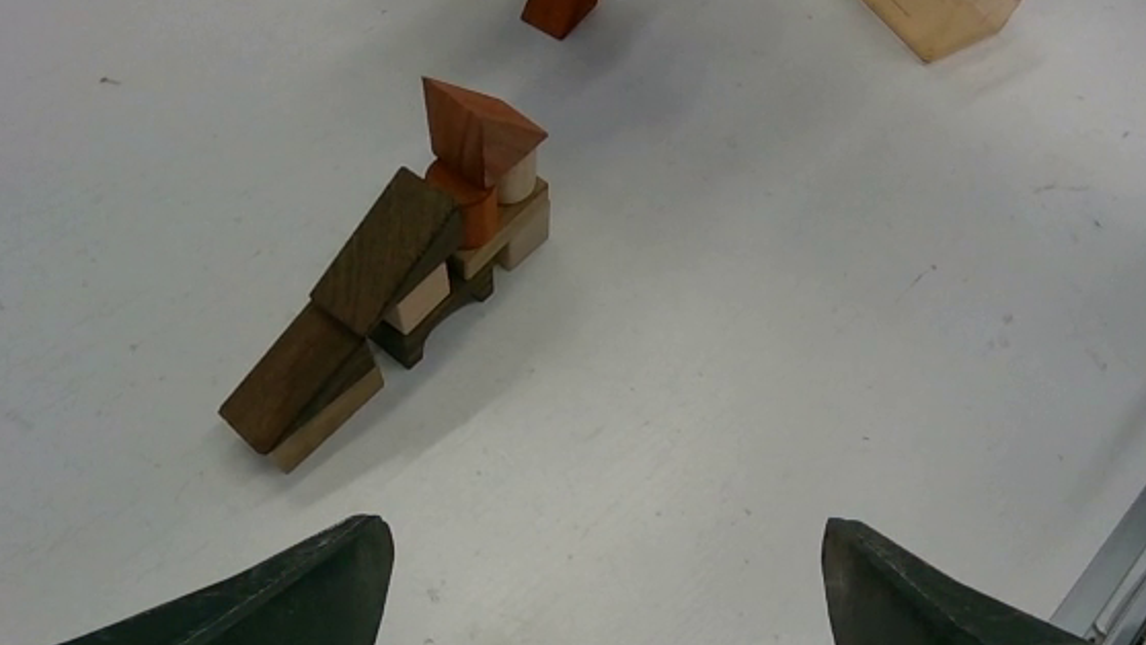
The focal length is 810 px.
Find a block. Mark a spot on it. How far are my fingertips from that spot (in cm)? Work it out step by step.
Where the fingertips would meet: at (602, 536), depth ≈ 14.9 cm
Block: at (311, 350), depth ≈ 32.3 cm
Ahead = object depth − fingertip depth = 32.3 − 14.9 = 17.4 cm
Right of the fingertips ≈ -12.3 cm
Down from the fingertips ≈ -5.5 cm
Total distance = √(ahead² + right² + down²) = √(17.4² + (-12.3)² + (-5.5)²) = 22.0 cm
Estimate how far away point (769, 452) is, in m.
0.386
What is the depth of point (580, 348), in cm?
39.5
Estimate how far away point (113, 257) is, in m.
0.382
